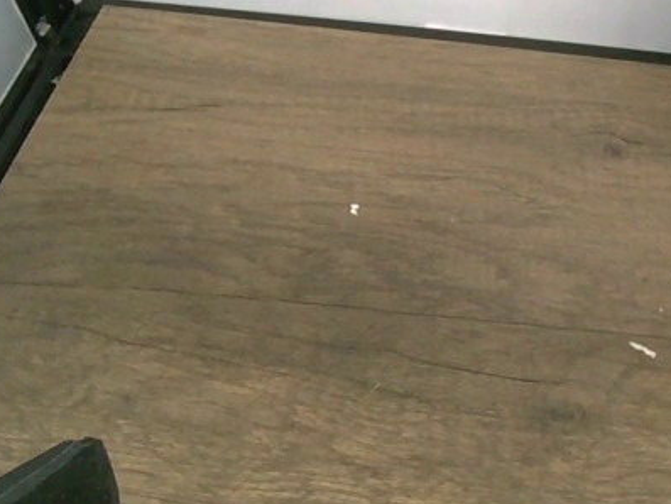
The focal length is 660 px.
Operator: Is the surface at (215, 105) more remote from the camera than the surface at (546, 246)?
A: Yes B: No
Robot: A
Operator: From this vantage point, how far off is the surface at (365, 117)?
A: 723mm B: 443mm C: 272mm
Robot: B
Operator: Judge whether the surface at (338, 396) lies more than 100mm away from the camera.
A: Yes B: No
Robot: A
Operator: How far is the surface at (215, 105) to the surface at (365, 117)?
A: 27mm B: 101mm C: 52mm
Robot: B
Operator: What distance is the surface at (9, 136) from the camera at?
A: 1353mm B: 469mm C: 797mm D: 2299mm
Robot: B
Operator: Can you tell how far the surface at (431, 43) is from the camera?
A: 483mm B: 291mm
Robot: A
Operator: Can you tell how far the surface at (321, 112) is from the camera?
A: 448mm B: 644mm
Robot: A
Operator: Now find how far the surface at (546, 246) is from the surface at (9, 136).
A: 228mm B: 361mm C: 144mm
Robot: B
